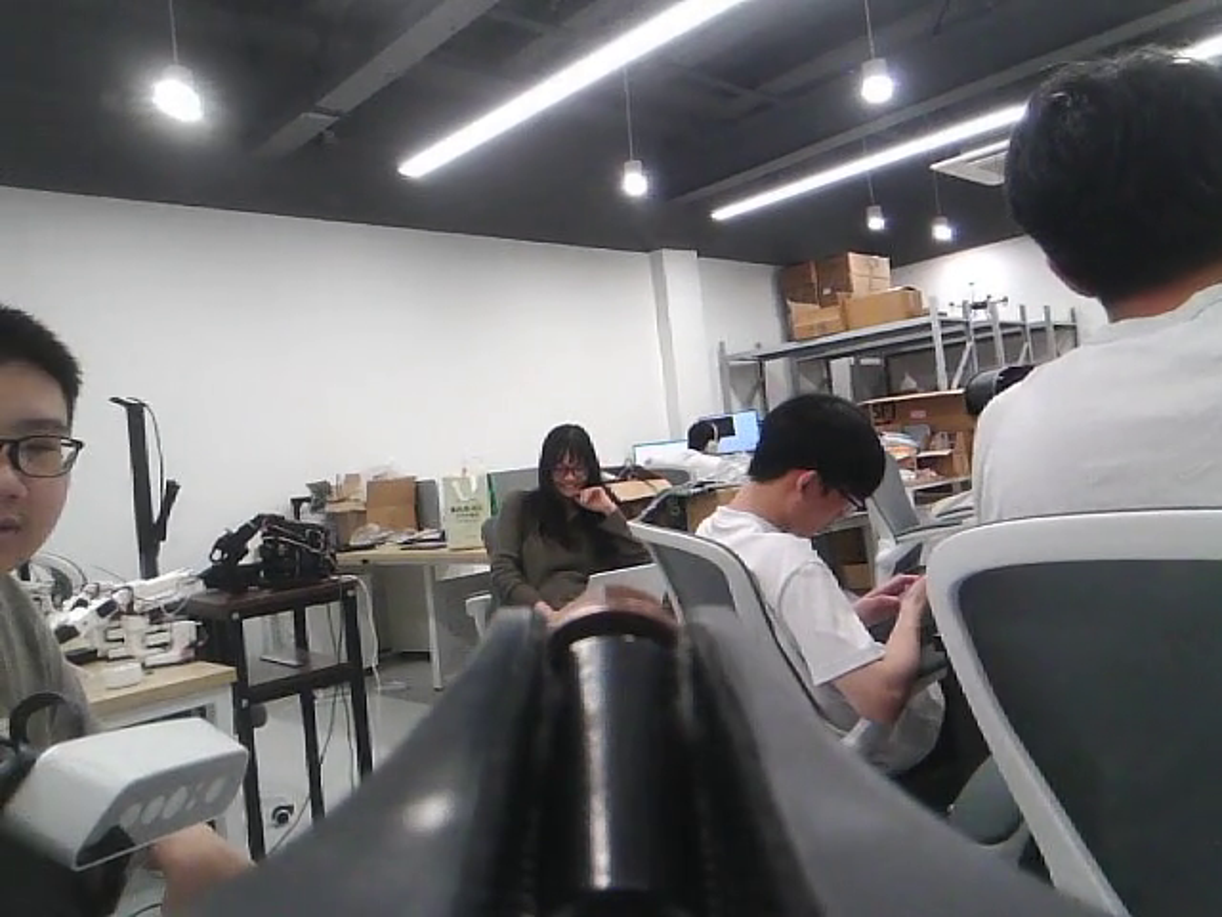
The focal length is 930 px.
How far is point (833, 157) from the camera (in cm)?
692.9
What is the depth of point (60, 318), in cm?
488.5
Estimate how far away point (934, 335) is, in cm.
710.3
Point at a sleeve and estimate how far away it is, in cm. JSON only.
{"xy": [833, 639], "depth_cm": 166.4}
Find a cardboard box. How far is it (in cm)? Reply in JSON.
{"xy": [902, 304], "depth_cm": 709.4}
